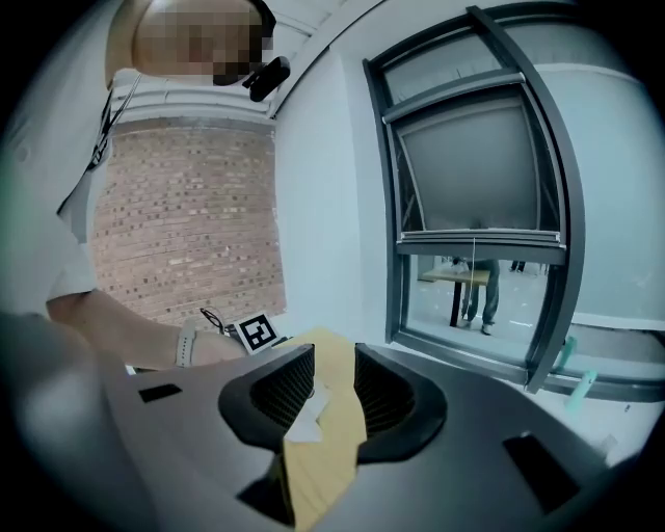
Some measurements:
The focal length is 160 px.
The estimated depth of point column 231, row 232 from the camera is 4.4 ft.
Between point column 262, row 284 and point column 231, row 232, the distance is 2.0 ft.
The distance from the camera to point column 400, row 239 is 2.8 ft.
